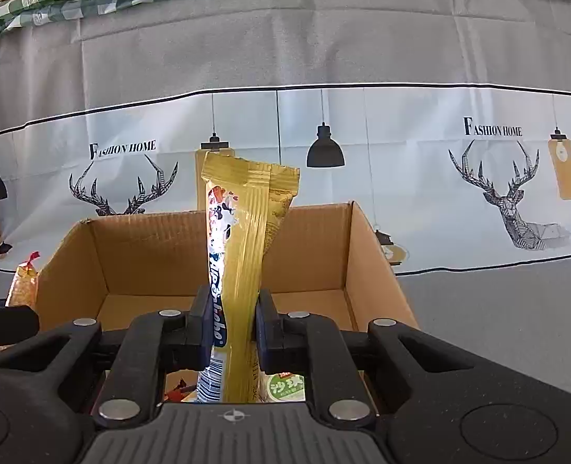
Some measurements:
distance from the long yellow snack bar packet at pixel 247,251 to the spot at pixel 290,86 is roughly 19 in
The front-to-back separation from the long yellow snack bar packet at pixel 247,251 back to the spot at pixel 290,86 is 17 in.
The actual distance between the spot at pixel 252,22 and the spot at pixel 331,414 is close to 23 in.
